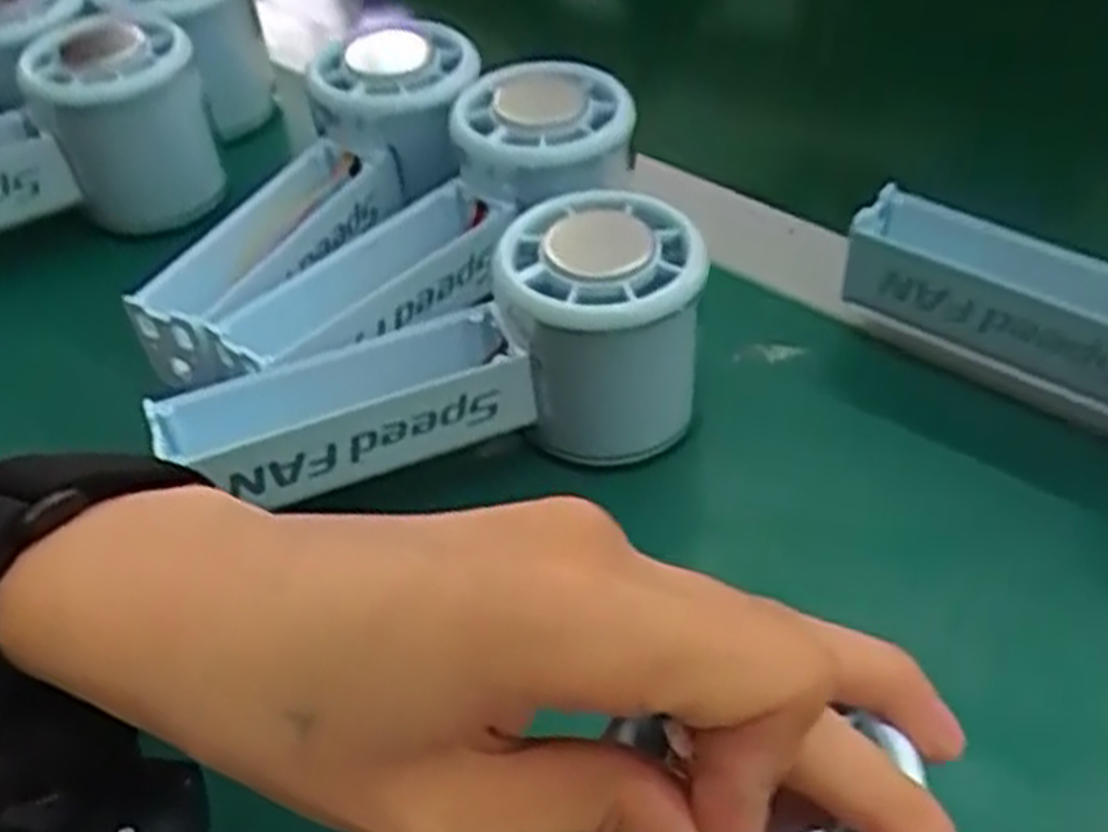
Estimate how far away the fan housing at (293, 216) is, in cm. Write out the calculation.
Edge pixels: (136, 335), (471, 42)
Real size ≈ 14.1 cm
Size in pixels = √((471 - 136)² + (335 - 42)²) = 445 px
Focal length ≈ 1110 px
Distance from the camera = focal length · real size / size in pixels = 1110 · 14.1 / 445 = 35.2 cm
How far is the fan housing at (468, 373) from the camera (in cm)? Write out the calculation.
Edge pixels: (142, 405), (695, 338)
Real size ≈ 15.1 cm
Size in pixels = √((695 - 142)² + (405 - 338)²) = 557 px
Distance from the camera = focal length · real size / size in pixels = 1110 · 15.1 / 557 = 30.1 cm
